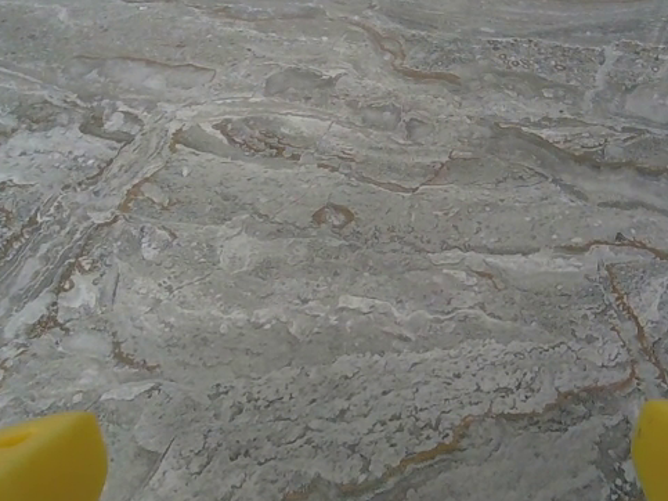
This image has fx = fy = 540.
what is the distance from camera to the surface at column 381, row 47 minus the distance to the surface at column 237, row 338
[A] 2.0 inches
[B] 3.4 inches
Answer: B
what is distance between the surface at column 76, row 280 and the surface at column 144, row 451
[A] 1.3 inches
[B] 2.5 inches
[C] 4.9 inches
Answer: B
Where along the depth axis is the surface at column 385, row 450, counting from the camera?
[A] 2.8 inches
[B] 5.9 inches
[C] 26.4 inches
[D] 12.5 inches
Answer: B
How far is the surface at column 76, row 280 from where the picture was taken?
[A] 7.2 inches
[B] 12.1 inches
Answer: A
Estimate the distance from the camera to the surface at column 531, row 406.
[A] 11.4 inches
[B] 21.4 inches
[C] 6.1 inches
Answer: C
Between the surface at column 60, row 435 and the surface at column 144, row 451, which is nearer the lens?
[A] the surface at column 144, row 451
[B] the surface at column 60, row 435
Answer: B
